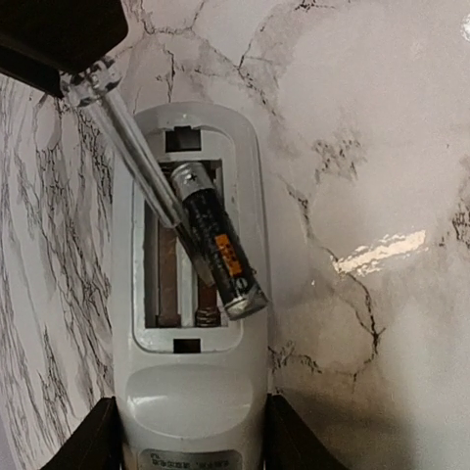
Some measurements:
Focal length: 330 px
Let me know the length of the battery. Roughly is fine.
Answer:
0.04 m
